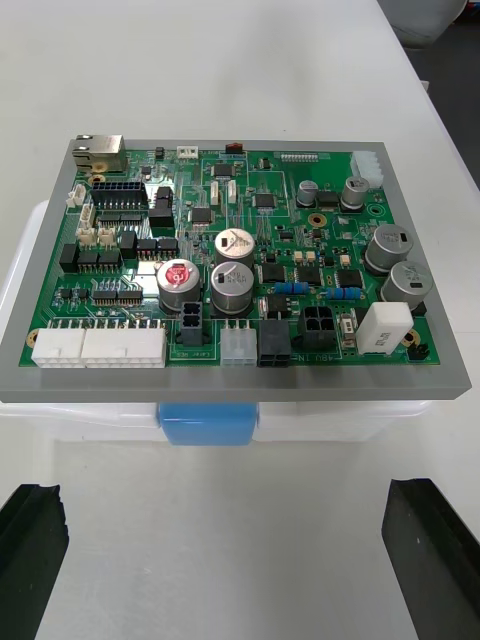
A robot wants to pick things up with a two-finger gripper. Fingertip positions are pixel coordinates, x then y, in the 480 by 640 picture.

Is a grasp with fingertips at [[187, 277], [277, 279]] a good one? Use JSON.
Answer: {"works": false, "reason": "blocked"}

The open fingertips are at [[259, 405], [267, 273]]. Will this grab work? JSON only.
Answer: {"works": false, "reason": "finger_hits_object"}

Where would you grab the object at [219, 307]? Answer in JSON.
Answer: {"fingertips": [[172, 249], [298, 271]]}

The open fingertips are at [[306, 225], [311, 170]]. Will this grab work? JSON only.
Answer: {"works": true}

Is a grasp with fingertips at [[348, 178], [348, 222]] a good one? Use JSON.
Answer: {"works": true}

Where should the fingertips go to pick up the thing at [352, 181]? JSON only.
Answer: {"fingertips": [[335, 176], [342, 225]]}

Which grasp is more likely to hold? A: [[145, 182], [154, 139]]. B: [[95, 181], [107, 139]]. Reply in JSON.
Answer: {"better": "B", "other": "misses"}

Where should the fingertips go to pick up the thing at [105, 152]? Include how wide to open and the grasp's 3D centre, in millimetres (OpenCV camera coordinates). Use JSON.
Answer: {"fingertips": [[38, 159], [165, 158]], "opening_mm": 71, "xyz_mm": [-76, -90, 220]}

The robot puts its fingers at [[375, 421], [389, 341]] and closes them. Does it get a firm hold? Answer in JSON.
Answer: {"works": false, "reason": "finger_hits_object"}

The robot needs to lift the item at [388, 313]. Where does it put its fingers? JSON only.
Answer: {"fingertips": [[326, 316], [428, 357]]}

